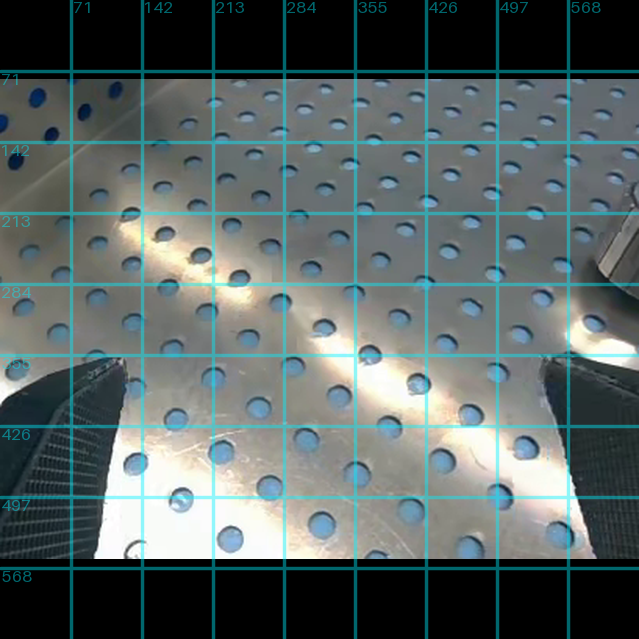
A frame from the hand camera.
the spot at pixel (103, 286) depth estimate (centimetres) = 18.8
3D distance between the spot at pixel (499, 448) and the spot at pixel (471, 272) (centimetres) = 5.9
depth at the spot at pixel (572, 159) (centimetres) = 23.7
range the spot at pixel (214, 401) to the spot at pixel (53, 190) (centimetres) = 10.3
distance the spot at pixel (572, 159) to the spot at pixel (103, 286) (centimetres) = 17.6
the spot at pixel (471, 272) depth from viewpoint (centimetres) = 20.2
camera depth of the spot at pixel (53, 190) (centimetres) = 21.0
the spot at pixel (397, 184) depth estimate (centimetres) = 22.1
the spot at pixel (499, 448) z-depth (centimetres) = 16.9
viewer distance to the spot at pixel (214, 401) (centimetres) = 16.9
